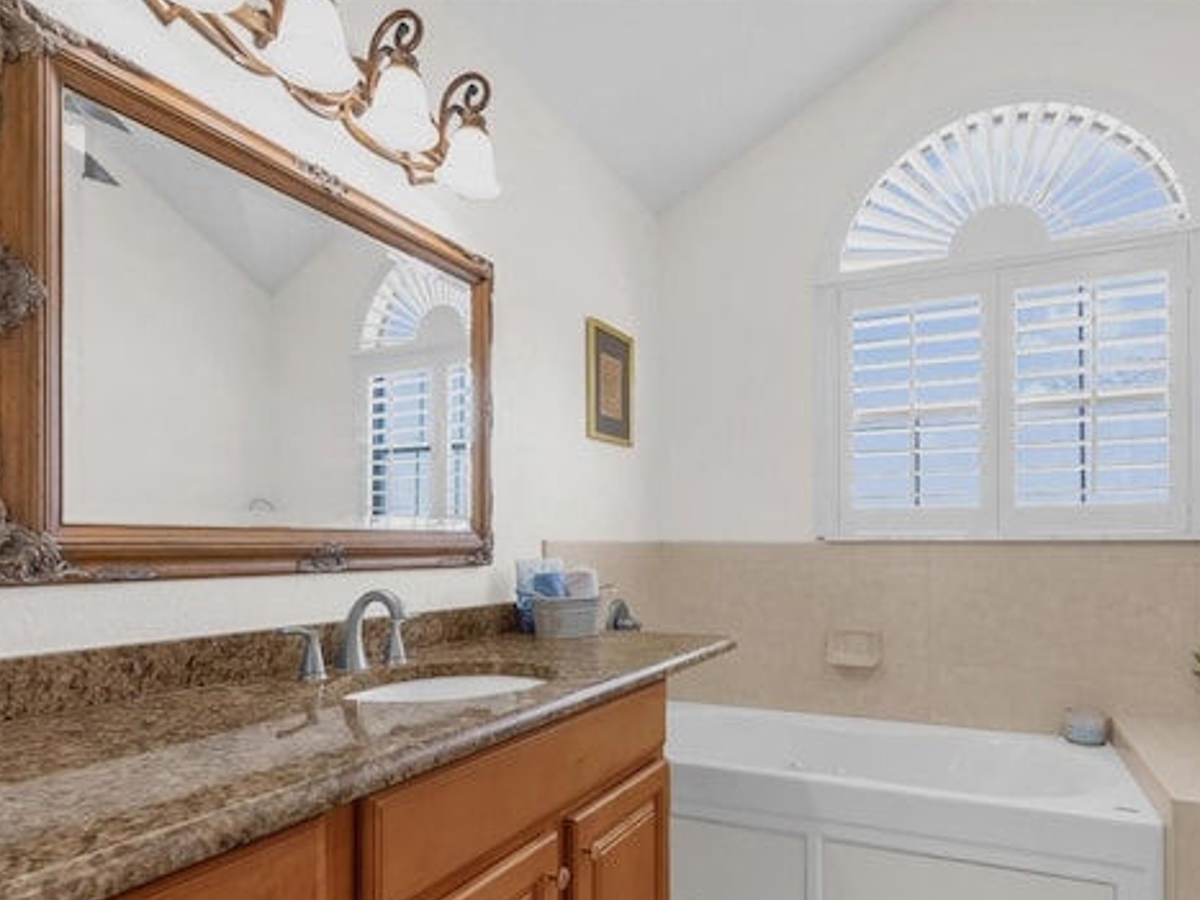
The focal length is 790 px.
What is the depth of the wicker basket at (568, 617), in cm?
200.8
